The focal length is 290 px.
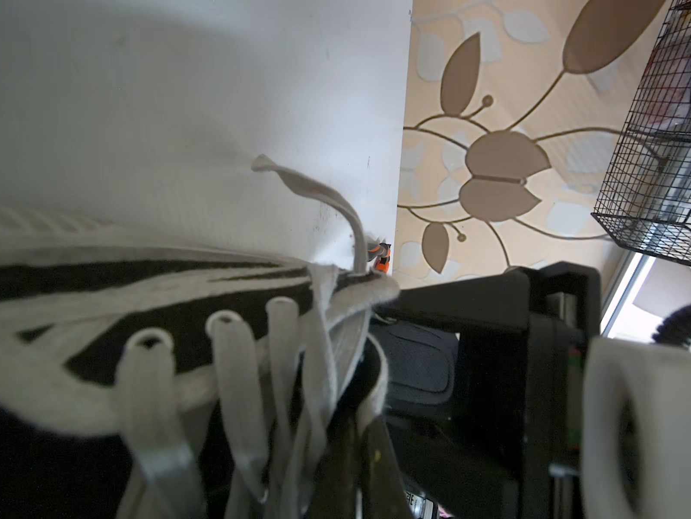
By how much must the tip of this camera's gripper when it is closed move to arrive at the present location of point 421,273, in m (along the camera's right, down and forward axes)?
(0.169, -0.019, 0.554)

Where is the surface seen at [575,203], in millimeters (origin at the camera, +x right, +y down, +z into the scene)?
(392, -89, 471)

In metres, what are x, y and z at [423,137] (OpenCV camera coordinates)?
(0.145, -0.209, 0.524)

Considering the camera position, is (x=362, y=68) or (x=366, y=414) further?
(x=362, y=68)

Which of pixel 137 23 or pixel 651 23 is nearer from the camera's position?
pixel 137 23

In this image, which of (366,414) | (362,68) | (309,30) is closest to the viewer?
(366,414)

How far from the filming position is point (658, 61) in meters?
0.326

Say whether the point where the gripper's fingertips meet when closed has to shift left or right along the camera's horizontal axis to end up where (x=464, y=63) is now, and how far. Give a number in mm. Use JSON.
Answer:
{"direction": "right", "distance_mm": 186}

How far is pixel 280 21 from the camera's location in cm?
15.4

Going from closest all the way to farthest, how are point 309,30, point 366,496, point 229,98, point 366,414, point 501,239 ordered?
point 366,496 → point 366,414 → point 229,98 → point 309,30 → point 501,239

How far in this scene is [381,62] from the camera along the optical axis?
31.0 centimetres

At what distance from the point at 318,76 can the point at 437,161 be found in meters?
0.388

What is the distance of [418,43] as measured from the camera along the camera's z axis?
0.465 m

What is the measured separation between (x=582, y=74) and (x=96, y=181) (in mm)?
571

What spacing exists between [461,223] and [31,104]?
22.82 inches

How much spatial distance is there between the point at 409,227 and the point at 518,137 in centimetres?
24.4

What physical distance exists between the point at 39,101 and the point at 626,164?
608mm

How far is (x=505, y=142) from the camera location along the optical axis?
47.6 centimetres

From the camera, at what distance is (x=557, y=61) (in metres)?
0.407

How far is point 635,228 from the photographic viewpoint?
425mm

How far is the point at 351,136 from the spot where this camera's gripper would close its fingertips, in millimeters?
236

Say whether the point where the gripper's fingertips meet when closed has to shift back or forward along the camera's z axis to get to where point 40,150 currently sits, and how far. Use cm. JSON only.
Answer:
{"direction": "back", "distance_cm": 1.8}

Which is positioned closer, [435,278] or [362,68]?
[362,68]

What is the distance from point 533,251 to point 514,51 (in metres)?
0.318

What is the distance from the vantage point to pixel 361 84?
0.270 m

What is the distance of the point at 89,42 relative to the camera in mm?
83

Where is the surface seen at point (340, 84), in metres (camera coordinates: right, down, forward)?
(-0.004, -0.130, 0.231)
